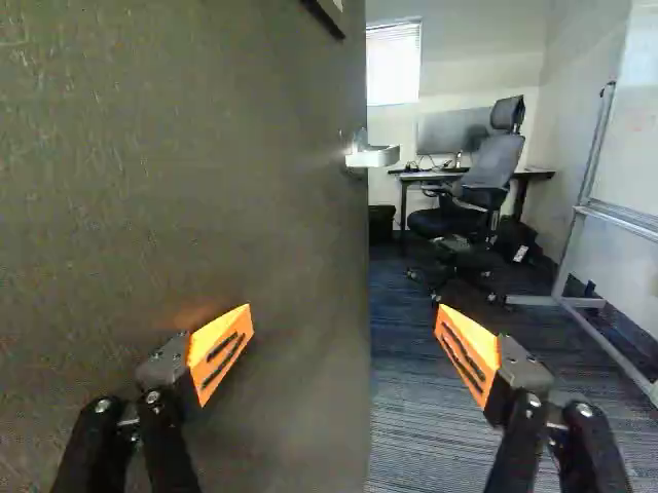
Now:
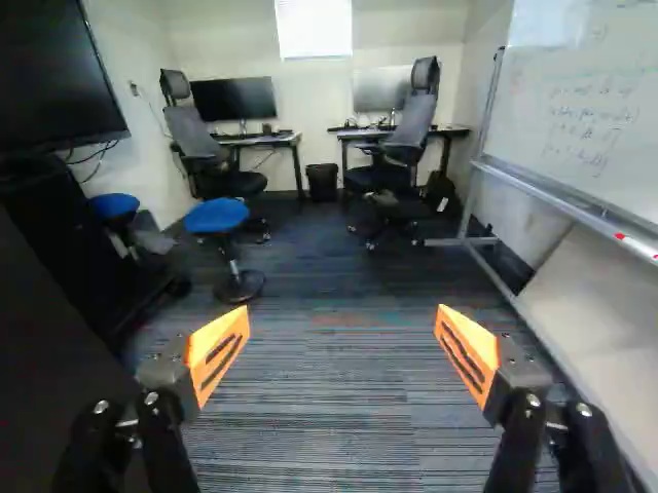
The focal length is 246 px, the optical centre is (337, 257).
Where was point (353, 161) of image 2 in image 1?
[413, 204]
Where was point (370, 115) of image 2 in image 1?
[433, 158]
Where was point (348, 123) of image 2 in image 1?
[409, 166]
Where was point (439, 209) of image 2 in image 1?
[516, 258]
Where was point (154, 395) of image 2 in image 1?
on the gripper
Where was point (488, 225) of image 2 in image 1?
[589, 283]
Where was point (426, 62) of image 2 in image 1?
[510, 101]
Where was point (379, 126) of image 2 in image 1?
[444, 169]
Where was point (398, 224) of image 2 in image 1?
[469, 274]
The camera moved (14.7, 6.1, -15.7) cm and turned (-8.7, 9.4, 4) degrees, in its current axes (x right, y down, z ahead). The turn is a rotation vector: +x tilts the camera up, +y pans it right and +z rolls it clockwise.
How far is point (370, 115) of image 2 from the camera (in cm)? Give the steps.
In image 1: (433, 158)
Lens distortion: small
Corrected for the turn = (433, 158) rotated by (8.7, -9.4, -4) degrees = (386, 112)
Disparity in x = 386 - 370 = 16 px
Pixels from centre = 386 - 337 = 49 px
Depth = (focal length * move right - pixels from centre * move ahead) / disparity = (246 * 14.7 - 49 * (-15.7)) / 16 = (3616.2 - (-769.3)) / 16 = 4385.5 / 16 = 274.1 cm
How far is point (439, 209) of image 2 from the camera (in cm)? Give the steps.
In image 1: (516, 258)
Lens distortion: small
Corrected for the turn = (516, 258) rotated by (8.7, -9.4, -4) degrees = (461, 212)
Disparity in x = 461 - 439 = 22 px
Pixels from centre = 461 - 337 = 124 px
Depth = (focal length * move right - pixels from centre * move ahead) / disparity = (246 * 14.7 - 124 * (-15.7)) / 22 = (3616.2 - (-1946.8)) / 22 = 5563 / 22 = 252.9 cm
